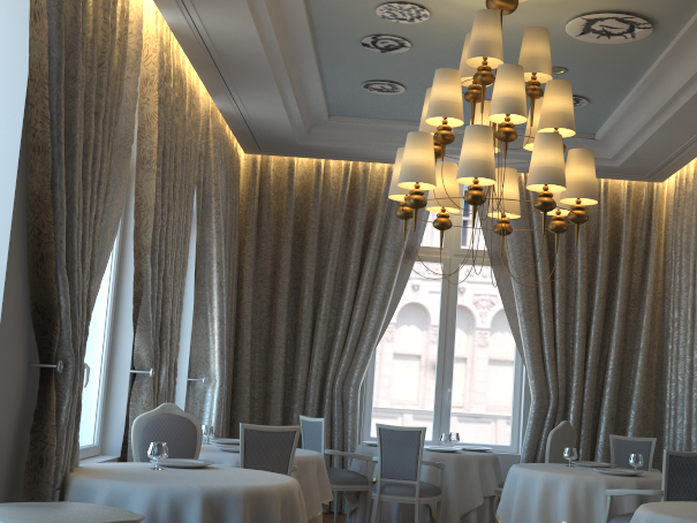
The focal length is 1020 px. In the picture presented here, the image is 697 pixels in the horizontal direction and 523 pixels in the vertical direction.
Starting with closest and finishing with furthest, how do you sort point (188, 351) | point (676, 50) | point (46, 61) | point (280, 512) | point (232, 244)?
point (46, 61)
point (280, 512)
point (676, 50)
point (188, 351)
point (232, 244)

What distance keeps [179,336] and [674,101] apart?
15.7 feet

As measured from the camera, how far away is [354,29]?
8358mm

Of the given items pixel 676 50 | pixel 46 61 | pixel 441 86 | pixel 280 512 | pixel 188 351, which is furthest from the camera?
pixel 188 351

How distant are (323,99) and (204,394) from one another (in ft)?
10.8

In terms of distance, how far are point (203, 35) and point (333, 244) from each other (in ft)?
14.1

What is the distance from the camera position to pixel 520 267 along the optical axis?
11754mm

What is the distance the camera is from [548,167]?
6.40m

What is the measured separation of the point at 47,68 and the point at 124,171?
5.36 feet

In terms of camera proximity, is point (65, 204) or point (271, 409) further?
point (271, 409)

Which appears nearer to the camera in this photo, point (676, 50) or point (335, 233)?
point (676, 50)

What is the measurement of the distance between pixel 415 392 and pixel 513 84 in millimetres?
12455

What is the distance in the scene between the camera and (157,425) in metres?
7.44

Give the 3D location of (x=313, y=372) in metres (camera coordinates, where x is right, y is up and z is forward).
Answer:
(-0.39, -1.26, 11.66)

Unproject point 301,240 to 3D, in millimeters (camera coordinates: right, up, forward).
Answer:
(-554, 252, 12165)

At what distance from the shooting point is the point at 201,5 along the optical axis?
7.39 m

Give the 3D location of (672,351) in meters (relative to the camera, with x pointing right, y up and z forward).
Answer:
(3.61, -1.01, 11.18)

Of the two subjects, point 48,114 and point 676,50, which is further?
point 676,50

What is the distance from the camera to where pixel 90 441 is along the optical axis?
26.7 feet

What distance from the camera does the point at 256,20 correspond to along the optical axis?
7689 millimetres

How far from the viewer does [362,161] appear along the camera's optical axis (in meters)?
12.1

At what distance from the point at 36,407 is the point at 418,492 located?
4275 mm

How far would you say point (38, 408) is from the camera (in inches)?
235
